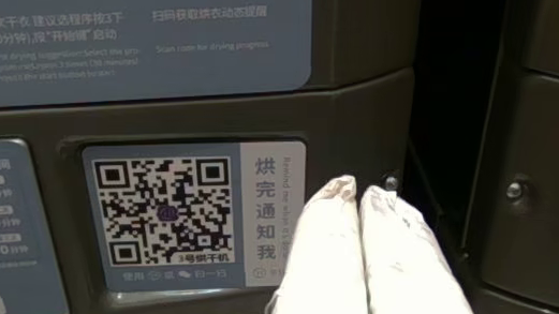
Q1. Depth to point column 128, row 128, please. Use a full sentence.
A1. From where the picture was taken, point column 128, row 128 is about 306 mm away.

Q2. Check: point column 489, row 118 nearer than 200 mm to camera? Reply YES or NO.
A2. NO.

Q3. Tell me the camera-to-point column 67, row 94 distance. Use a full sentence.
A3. The camera is separated from point column 67, row 94 by 295 mm.

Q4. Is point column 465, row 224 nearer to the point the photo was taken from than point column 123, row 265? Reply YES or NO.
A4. NO.

